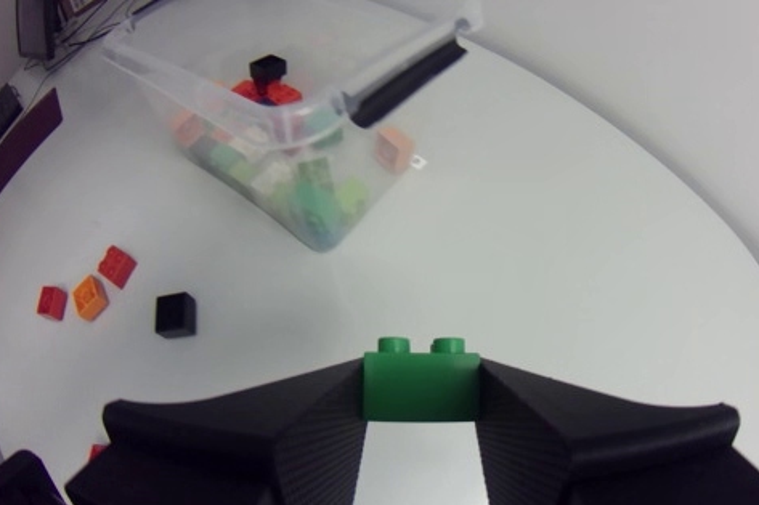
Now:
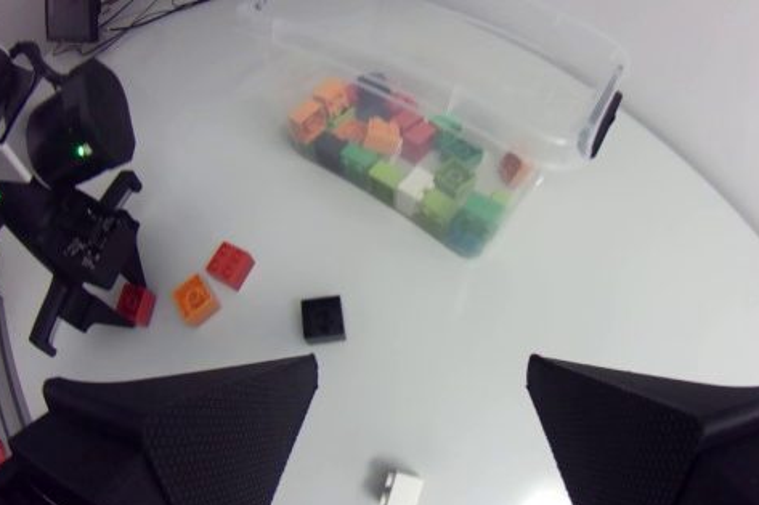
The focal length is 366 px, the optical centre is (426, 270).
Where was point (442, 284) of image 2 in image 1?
[291, 279]
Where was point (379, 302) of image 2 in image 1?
[230, 298]
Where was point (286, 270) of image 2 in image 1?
[162, 268]
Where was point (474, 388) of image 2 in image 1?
hidden
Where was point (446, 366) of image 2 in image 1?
[286, 364]
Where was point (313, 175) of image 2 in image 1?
[194, 176]
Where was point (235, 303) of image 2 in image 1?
[119, 300]
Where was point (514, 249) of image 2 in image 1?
[376, 239]
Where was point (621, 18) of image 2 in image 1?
out of view
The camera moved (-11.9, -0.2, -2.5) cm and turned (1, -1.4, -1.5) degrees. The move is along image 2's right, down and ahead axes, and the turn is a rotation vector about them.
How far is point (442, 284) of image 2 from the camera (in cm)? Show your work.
In image 1: (291, 279)
Lens distortion: too large to triangulate
Depth ≈ 31.6 cm
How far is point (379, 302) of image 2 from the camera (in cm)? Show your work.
In image 1: (230, 298)
Lens distortion: too large to triangulate
Depth ≈ 30.3 cm
